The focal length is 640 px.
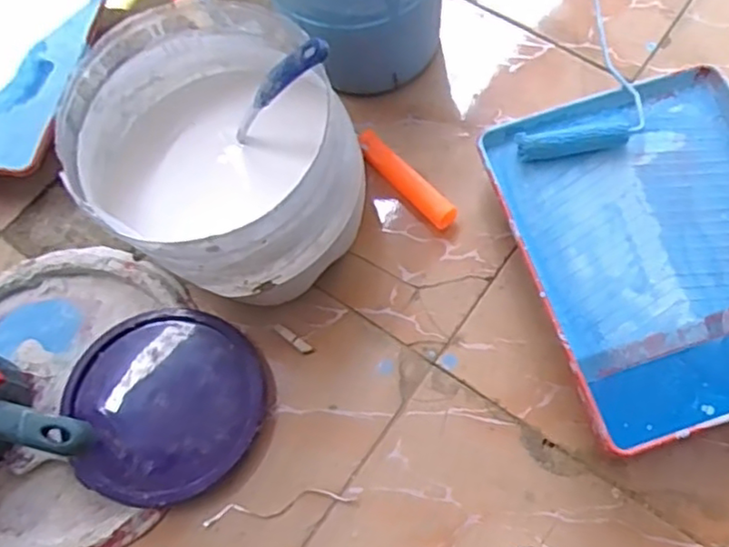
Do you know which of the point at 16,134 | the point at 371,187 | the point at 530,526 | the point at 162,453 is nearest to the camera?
the point at 530,526

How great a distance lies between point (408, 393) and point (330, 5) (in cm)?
37.5

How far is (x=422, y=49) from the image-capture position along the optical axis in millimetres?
736

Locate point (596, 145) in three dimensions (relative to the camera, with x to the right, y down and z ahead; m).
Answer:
(0.241, -0.131, 0.641)

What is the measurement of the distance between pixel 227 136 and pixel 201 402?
0.28m

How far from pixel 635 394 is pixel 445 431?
187mm

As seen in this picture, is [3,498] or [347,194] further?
[3,498]

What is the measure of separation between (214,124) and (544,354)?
0.42 meters

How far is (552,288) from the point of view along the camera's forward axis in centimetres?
62.0

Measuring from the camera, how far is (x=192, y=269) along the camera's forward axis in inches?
21.92

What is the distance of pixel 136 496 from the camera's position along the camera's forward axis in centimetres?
61.2

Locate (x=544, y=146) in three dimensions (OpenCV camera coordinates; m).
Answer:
(0.186, -0.130, 0.645)

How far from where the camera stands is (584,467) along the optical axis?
0.57 meters

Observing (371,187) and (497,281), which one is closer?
(497,281)

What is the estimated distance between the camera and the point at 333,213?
590 mm

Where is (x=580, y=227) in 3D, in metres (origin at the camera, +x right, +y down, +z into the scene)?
(0.223, -0.047, 0.636)

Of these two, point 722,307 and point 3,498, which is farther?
point 3,498

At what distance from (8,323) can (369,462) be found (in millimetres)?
423

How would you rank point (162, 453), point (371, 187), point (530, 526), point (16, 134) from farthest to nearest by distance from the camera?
point (16, 134), point (371, 187), point (162, 453), point (530, 526)

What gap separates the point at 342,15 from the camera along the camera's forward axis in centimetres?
63.5

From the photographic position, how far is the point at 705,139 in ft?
2.11

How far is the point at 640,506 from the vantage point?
553 millimetres

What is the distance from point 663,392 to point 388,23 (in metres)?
0.45
